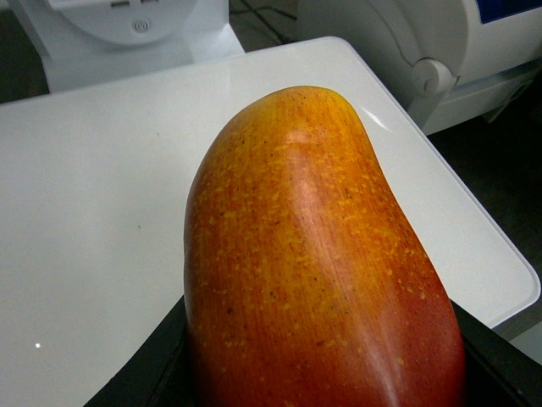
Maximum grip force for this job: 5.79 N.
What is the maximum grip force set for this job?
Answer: The maximum grip force is set to 5.79 N.
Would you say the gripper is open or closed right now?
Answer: Can't tell for sure
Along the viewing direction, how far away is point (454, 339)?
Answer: 63 mm.
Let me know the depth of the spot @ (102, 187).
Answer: 217 mm.
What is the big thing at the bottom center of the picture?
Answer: It is a mango with red, orange and yellow skin.
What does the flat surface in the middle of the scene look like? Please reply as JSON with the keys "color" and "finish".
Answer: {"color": "white", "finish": "smooth"}
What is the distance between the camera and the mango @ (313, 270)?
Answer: 62 mm.
